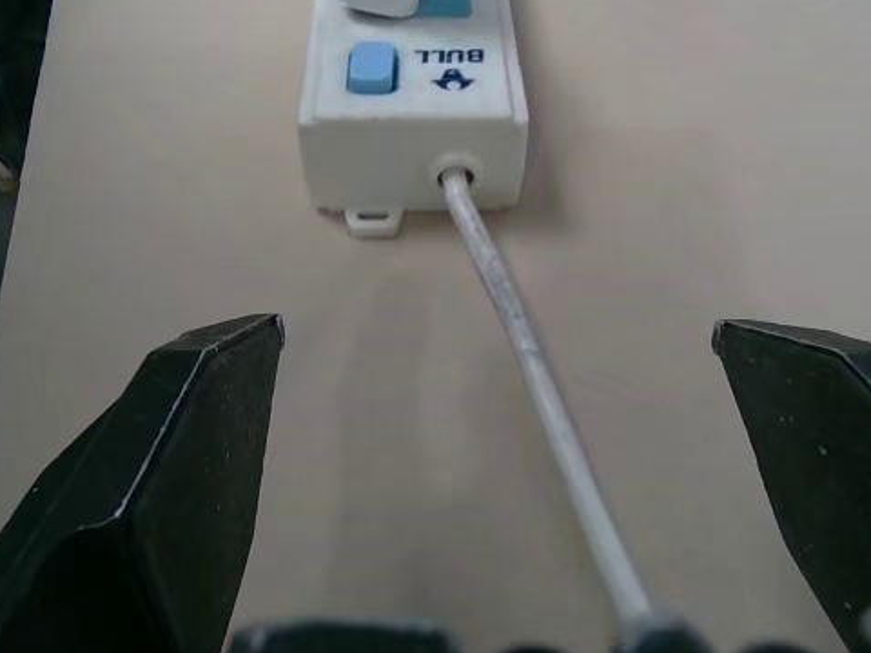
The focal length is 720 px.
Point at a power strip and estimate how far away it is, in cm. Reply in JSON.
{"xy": [412, 97], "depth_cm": 17.5}
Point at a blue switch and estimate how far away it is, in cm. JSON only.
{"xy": [372, 64], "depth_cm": 17.7}
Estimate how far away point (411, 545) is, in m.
0.14
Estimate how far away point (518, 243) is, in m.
0.20
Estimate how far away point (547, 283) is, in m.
0.19
